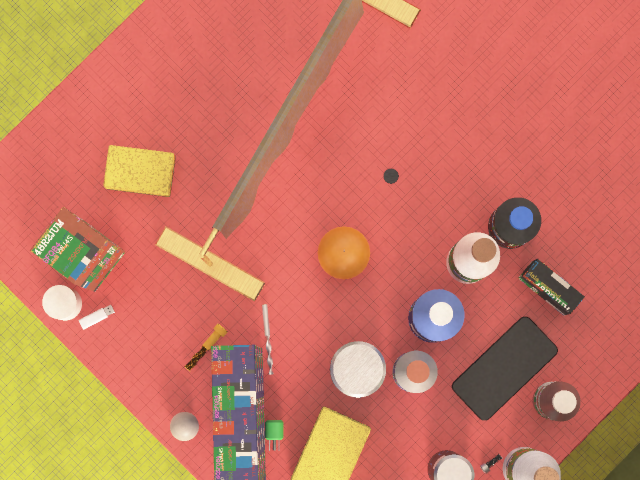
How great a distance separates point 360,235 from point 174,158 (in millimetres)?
283

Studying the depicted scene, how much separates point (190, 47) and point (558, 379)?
69.4 centimetres

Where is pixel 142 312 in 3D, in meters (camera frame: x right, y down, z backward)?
(-0.247, 0.101, -2.271)

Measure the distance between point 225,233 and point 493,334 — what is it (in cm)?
40.4

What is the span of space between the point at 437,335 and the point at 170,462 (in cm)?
104.9

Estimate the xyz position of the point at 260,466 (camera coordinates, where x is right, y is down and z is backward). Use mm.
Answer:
(-75, 287, -2065)

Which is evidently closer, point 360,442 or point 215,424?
point 215,424

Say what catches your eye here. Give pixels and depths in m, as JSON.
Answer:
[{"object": "cylinder", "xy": [62, 302], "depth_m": 2.219}, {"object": "ball", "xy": [184, 426], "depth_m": 2.218}]

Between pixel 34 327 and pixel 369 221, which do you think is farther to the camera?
pixel 34 327

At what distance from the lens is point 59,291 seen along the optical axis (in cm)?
222.0

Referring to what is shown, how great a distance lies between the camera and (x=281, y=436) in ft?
7.30

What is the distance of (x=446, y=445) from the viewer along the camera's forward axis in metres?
2.25

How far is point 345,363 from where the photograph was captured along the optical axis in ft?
7.07

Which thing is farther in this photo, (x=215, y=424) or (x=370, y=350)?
(x=370, y=350)

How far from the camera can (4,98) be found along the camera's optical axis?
3109mm

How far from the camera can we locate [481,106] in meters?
2.29

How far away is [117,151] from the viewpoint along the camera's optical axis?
7.426 feet

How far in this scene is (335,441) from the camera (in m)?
2.22
